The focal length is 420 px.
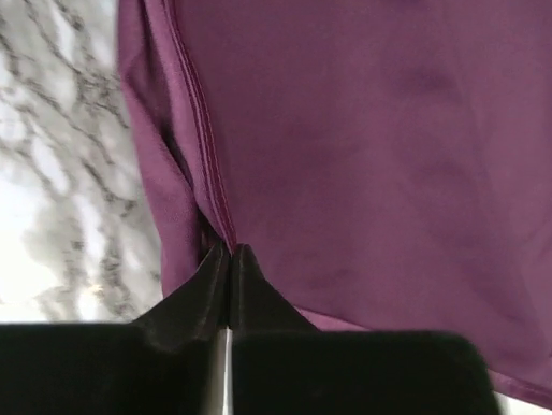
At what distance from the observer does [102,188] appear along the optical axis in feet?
0.536

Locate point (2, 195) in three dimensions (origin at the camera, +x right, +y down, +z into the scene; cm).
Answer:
(-10.8, -0.5, 15.9)

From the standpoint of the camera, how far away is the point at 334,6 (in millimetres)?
148

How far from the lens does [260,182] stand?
168 mm

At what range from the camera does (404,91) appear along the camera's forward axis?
0.535 feet

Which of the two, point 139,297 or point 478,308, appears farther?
point 478,308

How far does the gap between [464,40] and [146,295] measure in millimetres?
165

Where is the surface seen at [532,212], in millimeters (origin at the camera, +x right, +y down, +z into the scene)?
(112, 2, 189)

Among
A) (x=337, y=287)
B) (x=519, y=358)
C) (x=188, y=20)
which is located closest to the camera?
(x=188, y=20)

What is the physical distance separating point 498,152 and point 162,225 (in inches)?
5.54

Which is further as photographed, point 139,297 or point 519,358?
point 519,358

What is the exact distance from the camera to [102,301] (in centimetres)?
18.2

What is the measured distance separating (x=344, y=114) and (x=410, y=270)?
79 millimetres

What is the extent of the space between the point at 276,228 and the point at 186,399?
0.119 m

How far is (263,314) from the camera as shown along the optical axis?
85 millimetres

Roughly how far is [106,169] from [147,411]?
5.07 inches

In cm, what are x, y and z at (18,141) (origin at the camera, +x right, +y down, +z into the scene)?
(-9.7, -2.5, 15.2)

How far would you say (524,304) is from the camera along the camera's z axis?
0.671 feet

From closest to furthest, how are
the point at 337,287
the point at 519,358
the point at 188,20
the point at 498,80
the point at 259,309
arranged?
the point at 259,309
the point at 188,20
the point at 498,80
the point at 337,287
the point at 519,358

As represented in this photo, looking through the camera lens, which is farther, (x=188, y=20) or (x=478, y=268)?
(x=478, y=268)

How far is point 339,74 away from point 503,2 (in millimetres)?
64

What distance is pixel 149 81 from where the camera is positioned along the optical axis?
0.149 m

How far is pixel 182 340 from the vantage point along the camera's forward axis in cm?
6.8
